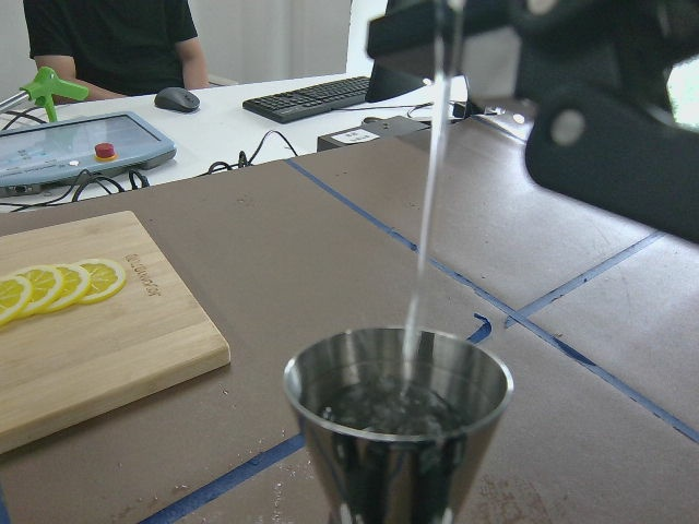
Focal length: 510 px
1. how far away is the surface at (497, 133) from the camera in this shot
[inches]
34.6 inches or so.
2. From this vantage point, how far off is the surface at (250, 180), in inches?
Somewhere near 25.4 inches.
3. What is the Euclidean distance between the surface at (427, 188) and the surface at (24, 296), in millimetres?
Close to 460 millimetres.
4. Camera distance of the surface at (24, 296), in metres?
About 0.379 metres.
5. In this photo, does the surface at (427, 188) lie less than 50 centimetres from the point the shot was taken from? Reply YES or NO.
NO
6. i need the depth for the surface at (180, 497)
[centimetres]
I'd estimate 29.1 centimetres.
